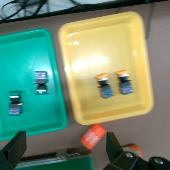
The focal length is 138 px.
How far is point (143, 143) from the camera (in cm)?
49.0
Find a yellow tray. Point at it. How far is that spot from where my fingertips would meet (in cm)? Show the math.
Where the fingertips would meet: at (67, 135), depth ≈ 16.4 cm
Yellow tray: at (139, 42), depth ≈ 44.2 cm
Ahead = object depth − fingertip depth = 44.2 − 16.4 = 27.8 cm
Right of the fingertips ≈ 21.5 cm
Down from the fingertips ≈ -19.9 cm
Straight-line distance = √(ahead² + right² + down²) = √(27.8² + 21.5² + (-19.9)²) = 40.4 cm
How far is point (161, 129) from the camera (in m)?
0.487
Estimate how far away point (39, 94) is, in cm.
47.1
